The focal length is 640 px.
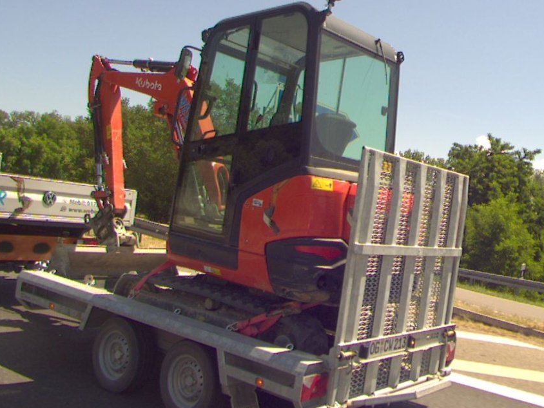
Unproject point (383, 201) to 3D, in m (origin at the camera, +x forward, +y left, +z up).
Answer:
(3.67, -0.66, 0.01)

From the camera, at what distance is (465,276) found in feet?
11.1

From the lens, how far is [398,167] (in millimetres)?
3622

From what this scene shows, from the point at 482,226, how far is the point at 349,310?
96 cm

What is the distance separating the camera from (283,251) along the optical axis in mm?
4324

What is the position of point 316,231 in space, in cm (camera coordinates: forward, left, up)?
(416, -30, -17)

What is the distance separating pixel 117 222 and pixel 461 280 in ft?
13.4

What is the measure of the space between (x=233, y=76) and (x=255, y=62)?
0.26 m

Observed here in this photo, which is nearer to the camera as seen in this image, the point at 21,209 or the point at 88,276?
the point at 21,209

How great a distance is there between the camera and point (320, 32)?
4.30 m

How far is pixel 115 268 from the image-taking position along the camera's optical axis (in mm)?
6869

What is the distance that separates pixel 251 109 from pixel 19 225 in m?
2.17

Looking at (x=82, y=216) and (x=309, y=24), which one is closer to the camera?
(x=309, y=24)

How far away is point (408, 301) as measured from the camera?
3441 millimetres

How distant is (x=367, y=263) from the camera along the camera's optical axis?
3714 mm

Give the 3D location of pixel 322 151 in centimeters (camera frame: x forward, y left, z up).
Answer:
(395, -32, 31)

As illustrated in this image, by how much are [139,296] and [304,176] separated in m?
1.69

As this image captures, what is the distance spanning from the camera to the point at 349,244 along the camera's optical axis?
3.83m

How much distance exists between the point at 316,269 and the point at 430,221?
85 cm

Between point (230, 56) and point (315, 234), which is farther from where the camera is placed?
point (230, 56)

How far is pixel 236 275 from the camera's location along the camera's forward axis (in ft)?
20.6

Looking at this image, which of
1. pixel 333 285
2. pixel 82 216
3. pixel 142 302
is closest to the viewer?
pixel 333 285

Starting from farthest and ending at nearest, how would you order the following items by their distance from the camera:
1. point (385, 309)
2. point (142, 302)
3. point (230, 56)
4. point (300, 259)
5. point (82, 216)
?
point (82, 216) > point (230, 56) > point (142, 302) > point (300, 259) > point (385, 309)
